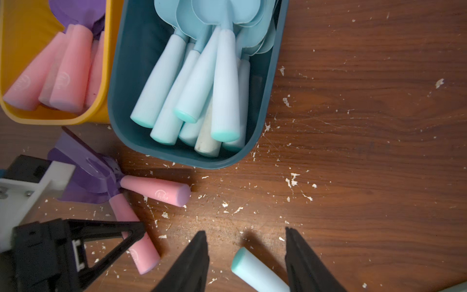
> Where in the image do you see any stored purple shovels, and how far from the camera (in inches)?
(73, 71), 8 inches
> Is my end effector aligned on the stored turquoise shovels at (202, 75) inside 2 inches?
No.
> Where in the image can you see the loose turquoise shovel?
(258, 271)
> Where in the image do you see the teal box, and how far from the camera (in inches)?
(136, 75), 8 inches
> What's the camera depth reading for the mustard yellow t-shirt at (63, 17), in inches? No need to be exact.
I don't see the mustard yellow t-shirt anywhere in the frame.
